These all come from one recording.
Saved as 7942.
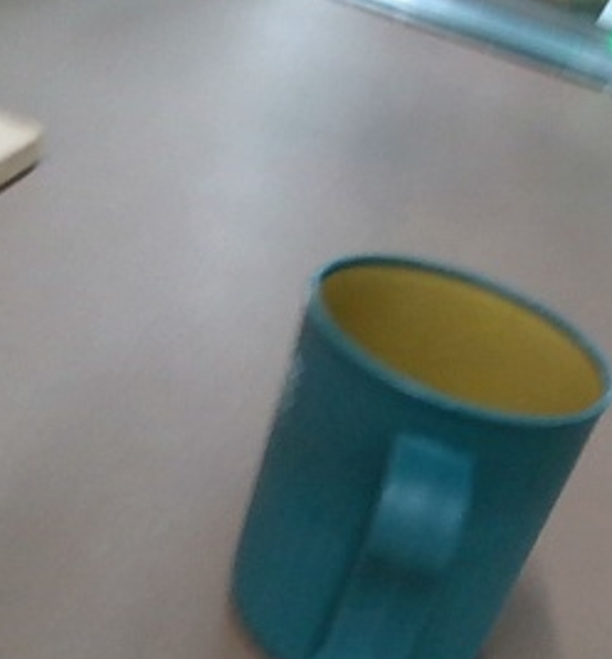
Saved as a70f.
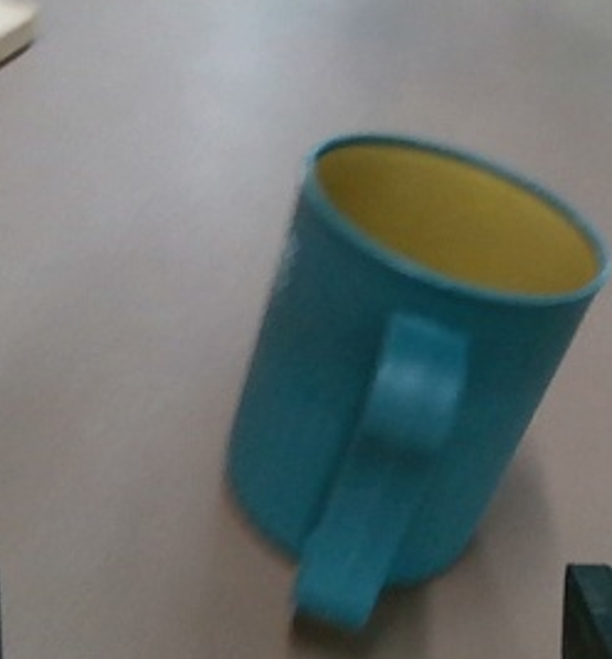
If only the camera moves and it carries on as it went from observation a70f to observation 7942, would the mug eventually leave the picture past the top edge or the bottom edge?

the bottom edge

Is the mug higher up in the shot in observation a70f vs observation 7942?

yes

